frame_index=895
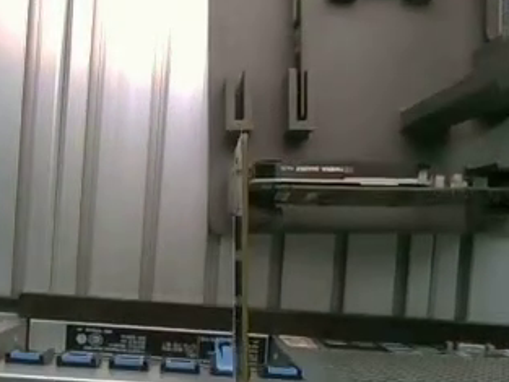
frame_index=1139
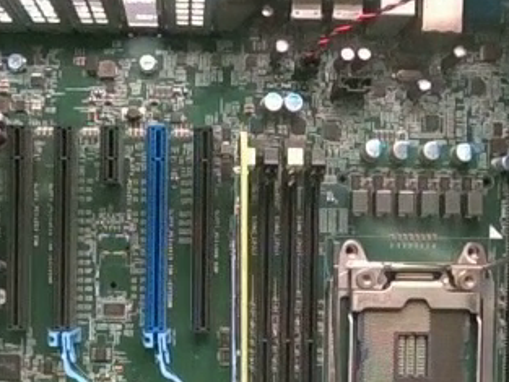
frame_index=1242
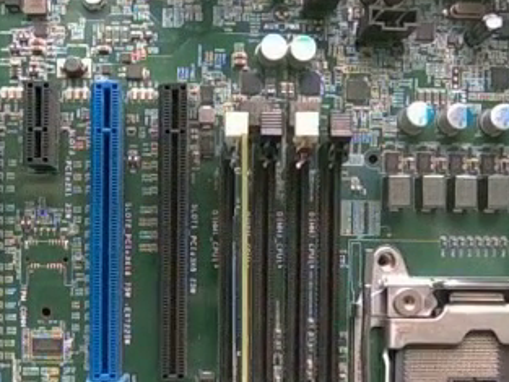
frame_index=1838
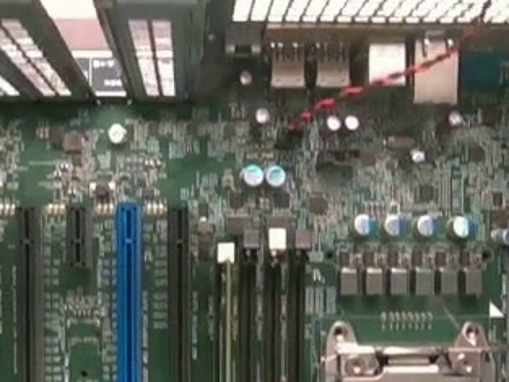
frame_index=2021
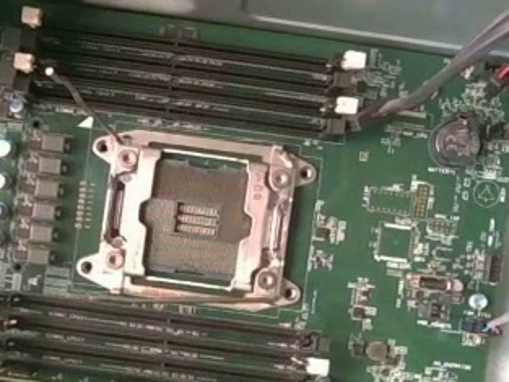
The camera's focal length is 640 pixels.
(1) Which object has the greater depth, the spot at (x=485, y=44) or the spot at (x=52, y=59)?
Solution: spot at (x=52, y=59)
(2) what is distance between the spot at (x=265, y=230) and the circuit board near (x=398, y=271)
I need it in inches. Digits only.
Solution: 2.6
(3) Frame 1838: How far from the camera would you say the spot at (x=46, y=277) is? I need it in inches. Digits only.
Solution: 10.1
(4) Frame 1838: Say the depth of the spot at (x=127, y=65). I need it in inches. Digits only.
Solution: 8.6
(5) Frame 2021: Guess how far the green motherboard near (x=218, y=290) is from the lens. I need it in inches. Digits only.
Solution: 11.4
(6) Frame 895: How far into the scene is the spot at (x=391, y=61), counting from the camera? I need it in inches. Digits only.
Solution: 16.0
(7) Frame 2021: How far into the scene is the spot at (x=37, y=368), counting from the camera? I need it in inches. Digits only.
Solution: 11.1
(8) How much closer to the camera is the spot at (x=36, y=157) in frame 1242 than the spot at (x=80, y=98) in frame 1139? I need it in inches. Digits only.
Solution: 3.8
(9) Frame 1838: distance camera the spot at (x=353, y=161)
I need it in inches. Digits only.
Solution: 10.4
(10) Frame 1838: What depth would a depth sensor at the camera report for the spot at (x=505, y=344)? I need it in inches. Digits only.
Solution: 10.8
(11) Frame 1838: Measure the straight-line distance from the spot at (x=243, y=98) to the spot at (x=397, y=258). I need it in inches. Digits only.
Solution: 3.7
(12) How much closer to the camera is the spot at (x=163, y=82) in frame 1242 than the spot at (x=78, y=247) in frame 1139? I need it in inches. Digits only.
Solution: 3.0
